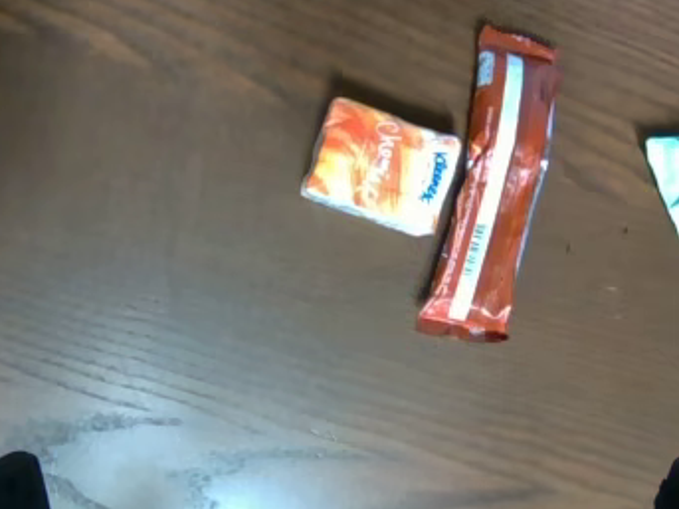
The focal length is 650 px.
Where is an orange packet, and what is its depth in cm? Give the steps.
Position in the image: (468, 305)
Endpoints: (462, 336), (526, 38)
Size in pixels = √((526 − 462)² + (336 − 38)²) = 305 px
Real size ≈ 17.1 cm
Depth = focal length × real size / size in pixels = 650 × 17.1 / 305 = 36.4 cm
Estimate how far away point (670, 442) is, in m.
0.399
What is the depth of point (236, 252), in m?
0.356
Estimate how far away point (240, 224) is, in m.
0.355
